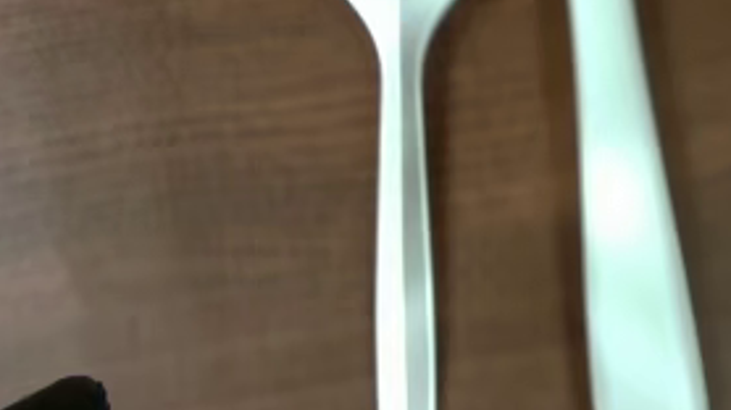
What's the distance to pixel <453, 269> from the camera position, in millimetres? Answer in JSON.
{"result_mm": 177}
Straight-line distance, pixel <453, 269> to pixel <666, 261>, in millimetres? Answer in JSON.
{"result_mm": 43}
What is the distance between the camera and pixel <445, 169>, in millimetres? Answer in JSON.
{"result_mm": 176}
I'd like the distance from the camera to pixel <708, 266>. [millimetres] Answer in JSON.
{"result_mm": 168}
Now find how far pixel <298, 172> is from pixel <46, 314>. [millimetres] Answer in JSON.
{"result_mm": 58}
So how far is pixel <708, 266> from pixel <445, 169>, in millimetres? Answer in JSON.
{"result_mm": 58}
Please report the distance between the lens and pixel <298, 172>. [millimetres] Answer in JSON.
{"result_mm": 181}
